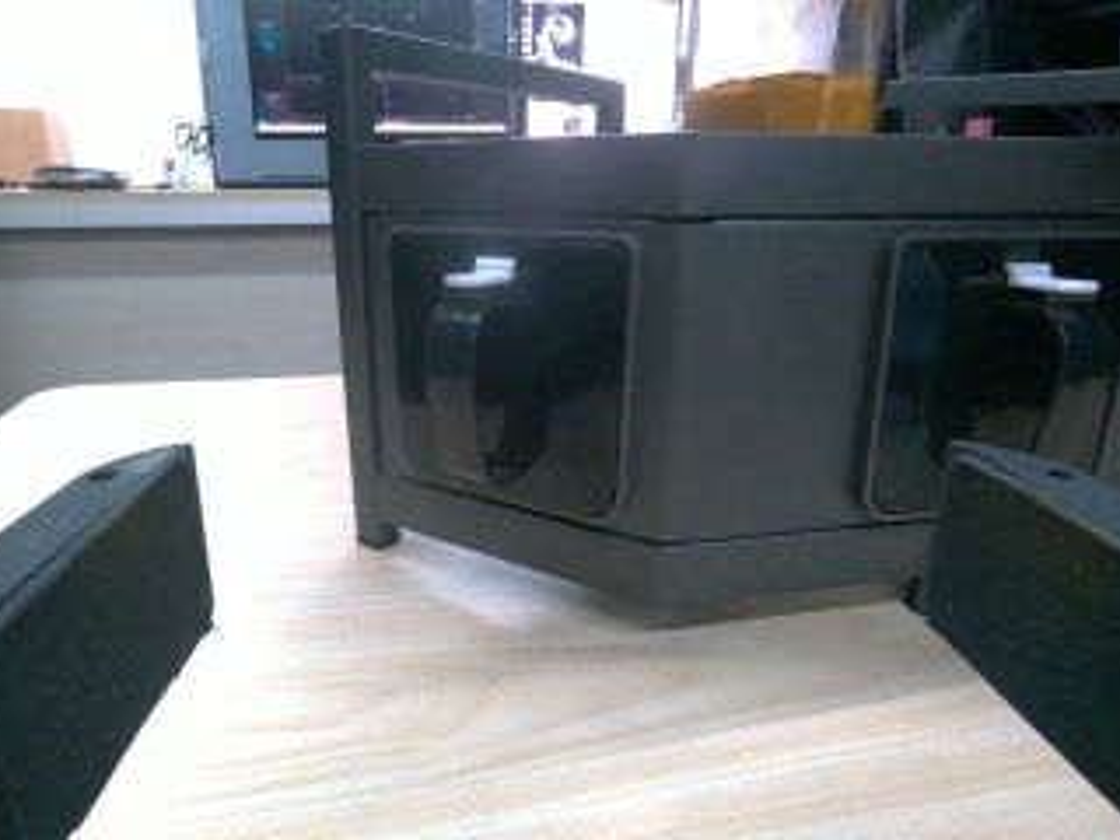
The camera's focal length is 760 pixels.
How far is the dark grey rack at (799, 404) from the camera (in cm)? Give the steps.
Real size ≈ 15.9 cm
Opposite edges: (734, 596), (795, 139)
Apparent size = √((795 − 734)² + (596 − 139)²) = 461 px
Depth = focal length × real size ÷ apparent size = 760 × 15.9 ÷ 461 = 26.2 cm
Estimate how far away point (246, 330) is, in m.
1.568
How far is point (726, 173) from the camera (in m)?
0.238
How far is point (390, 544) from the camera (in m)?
0.364
